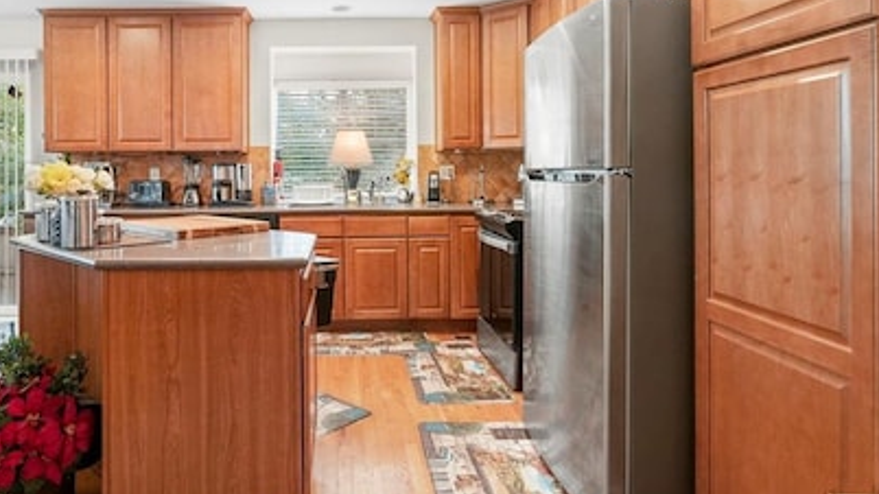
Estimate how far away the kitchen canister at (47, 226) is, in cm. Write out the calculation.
Endpoints: (52, 200), (53, 246)
Physical size ≈ 16.2 cm
Apparent size = sqrt((53 - 52)^2 + (246 - 200)^2) = 46 px
Focal length ≈ 620 px
Depth = focal length * physical size / apparent size = 620 * 16.2 / 46 = 218.3 cm
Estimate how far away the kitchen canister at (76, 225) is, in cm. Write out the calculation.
Endpoints: (78, 195), (78, 249)
Physical size ≈ 18.3 cm
Apparent size = 249 - 195 = 54 px
Depth = focal length * physical size / apparent size = 620 * 18.3 / 54 = 210.1 cm
